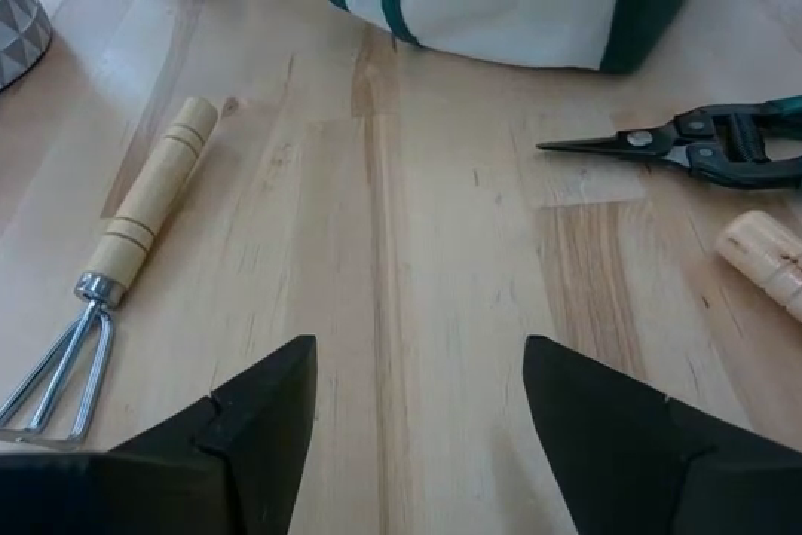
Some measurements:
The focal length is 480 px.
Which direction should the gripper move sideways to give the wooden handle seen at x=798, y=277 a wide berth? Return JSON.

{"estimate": "left"}

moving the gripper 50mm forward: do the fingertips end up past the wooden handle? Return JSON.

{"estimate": true}

